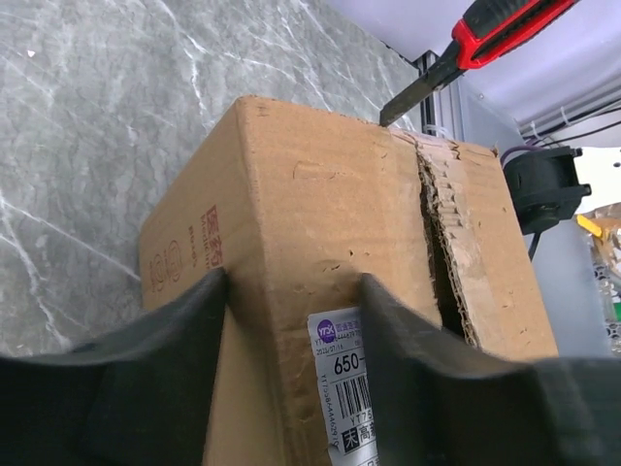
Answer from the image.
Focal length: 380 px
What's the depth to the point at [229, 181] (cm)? 14 centimeters
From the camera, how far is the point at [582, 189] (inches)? 16 inches
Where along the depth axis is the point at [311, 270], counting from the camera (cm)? 13 centimeters
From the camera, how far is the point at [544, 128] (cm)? 74 centimeters
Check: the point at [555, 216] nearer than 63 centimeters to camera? Yes
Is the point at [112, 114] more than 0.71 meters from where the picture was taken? No
